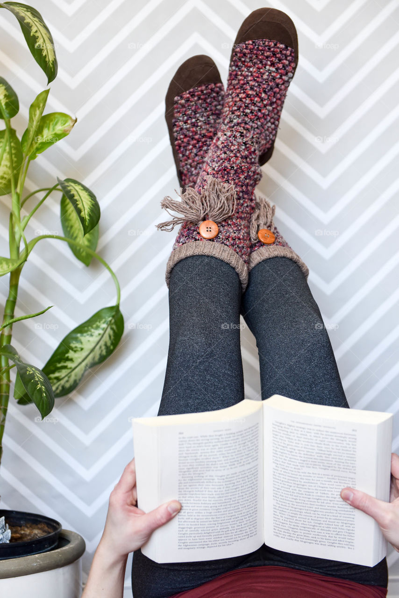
1. please estimate depth for the book page seen at (321, 482)
Tell me briefly.
About 28.3 inches from the camera.
2. Checking: how far is the open book seen at (264, 480) from my camera right now? Answer in a sentence.
Its depth is about 29.2 inches.
3. How much deeper does the spot at pixel (115, 257) sit in the image than the wool slipper sock seen at (237, 150)? Tell me briefly.
7.1 inches more distance.
4. The sock fringe tie seen at (200, 204) and the spot at pixel (329, 390): which of them is farther from the lens? Answer in a sentence.
The sock fringe tie seen at (200, 204) is more distant.
5. how far away is the spot at pixel (330, 138) from the camera in this shot
Tell me briefly.
About 49.3 inches.
6. At what distance from the camera does the spot at pixel (283, 314) appear? Answer in a sentence.
It's 35.5 inches away.
